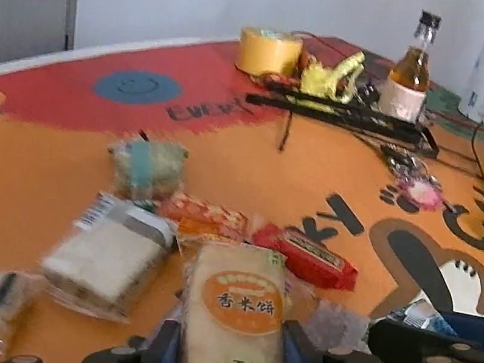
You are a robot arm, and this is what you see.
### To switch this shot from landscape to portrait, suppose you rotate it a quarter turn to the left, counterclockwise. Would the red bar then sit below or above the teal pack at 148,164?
Above.

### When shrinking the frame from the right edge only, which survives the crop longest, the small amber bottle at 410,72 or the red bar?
The red bar.

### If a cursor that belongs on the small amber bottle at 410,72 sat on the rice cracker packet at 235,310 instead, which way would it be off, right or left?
Left.

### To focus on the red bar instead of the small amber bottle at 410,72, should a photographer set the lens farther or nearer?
Nearer.

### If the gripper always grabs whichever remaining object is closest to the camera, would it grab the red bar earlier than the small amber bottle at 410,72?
Yes.

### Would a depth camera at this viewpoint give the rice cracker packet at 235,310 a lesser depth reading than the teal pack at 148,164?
Yes.

